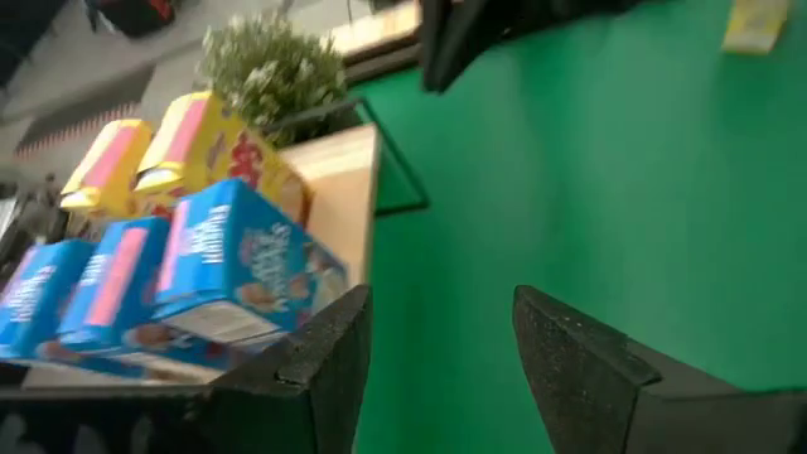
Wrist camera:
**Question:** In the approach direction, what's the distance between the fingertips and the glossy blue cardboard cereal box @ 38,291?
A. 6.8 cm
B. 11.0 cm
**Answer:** B

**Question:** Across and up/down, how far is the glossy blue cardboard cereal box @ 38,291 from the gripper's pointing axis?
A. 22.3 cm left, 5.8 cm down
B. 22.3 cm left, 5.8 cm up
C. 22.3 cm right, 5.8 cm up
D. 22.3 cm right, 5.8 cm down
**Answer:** A

